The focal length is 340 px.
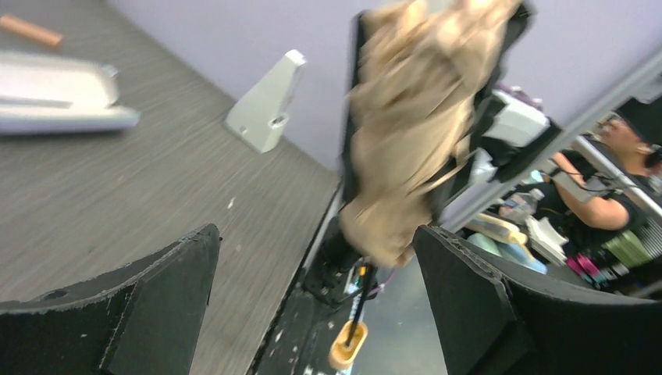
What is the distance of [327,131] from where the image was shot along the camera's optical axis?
81.9 cm

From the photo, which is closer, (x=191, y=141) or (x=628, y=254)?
(x=191, y=141)

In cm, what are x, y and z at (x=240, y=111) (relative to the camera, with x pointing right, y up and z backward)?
(-18.2, 15.6, -68.1)

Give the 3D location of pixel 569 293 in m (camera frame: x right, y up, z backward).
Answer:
(0.050, -0.022, -0.070)

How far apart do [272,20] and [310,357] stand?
0.656 meters

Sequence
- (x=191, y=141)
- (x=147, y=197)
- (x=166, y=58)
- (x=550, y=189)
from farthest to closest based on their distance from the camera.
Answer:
(x=550, y=189) → (x=166, y=58) → (x=191, y=141) → (x=147, y=197)

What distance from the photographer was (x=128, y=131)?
540 mm

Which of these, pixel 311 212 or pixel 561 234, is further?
pixel 561 234

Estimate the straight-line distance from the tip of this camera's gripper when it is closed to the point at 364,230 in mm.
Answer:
54

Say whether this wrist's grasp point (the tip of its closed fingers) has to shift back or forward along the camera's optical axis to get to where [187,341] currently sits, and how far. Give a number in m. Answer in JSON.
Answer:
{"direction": "back", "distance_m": 0.037}

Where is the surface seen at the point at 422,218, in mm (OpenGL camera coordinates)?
(51, -17, -187)

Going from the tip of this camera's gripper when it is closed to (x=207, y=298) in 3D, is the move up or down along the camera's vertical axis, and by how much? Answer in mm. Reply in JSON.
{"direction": "down", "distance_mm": 25}

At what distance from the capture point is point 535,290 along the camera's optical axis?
72 millimetres

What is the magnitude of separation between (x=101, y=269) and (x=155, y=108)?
33.2 centimetres

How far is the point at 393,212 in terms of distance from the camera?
184mm

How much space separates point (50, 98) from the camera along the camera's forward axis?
18.94 inches

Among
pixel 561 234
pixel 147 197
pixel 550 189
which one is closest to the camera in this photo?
pixel 147 197

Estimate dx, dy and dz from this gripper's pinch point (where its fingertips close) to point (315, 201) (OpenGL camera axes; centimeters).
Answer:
(-2.8, -1.0, -55.3)

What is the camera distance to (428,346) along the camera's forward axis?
60.6 centimetres

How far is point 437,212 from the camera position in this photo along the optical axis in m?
0.187

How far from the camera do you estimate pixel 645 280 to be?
3.662 metres

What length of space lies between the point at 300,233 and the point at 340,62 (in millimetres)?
383

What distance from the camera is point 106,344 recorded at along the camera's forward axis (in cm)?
6.9

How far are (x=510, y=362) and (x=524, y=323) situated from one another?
1.3 centimetres

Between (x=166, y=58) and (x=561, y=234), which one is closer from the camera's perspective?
(x=166, y=58)

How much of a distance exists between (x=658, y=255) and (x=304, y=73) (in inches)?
183.70

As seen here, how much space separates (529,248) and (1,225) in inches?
56.09
